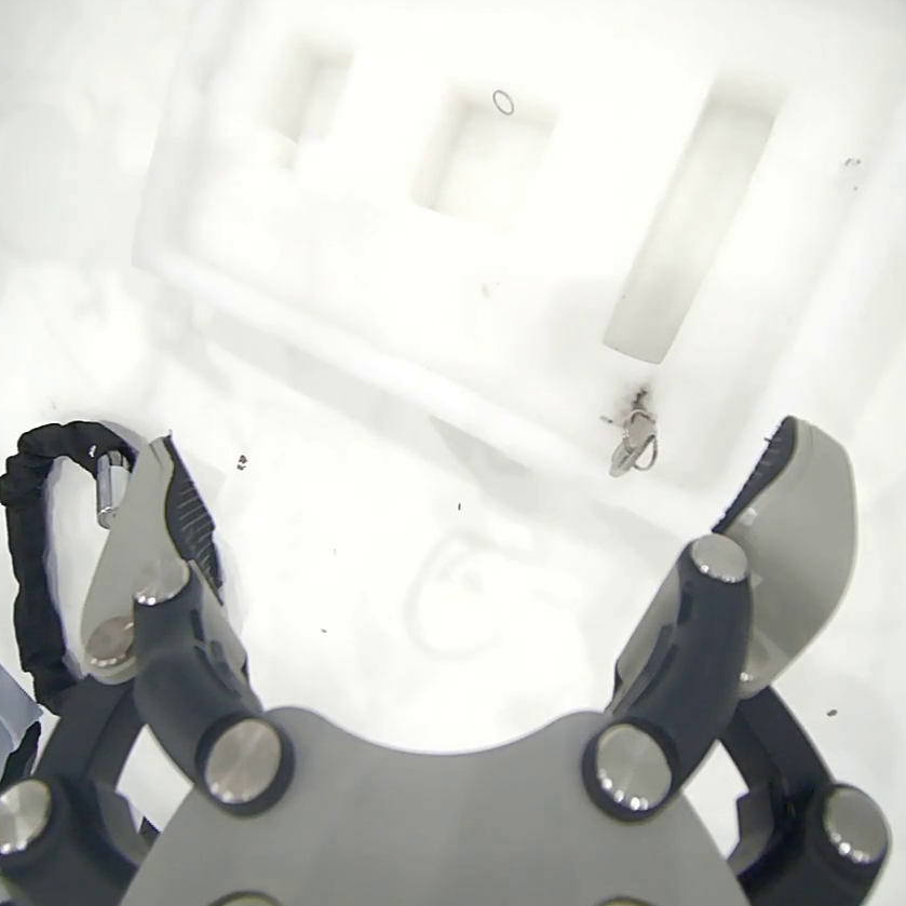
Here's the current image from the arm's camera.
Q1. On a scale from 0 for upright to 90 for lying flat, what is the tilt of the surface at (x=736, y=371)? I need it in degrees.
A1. 82

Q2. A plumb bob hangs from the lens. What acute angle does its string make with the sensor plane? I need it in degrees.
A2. 66

